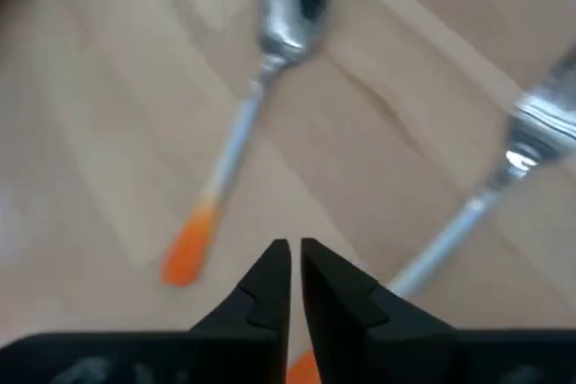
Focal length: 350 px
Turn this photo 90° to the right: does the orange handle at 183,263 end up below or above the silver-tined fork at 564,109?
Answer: Above.
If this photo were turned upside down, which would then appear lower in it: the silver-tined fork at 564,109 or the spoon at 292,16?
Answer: The spoon.
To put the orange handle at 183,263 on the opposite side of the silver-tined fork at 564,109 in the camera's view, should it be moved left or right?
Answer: Right.
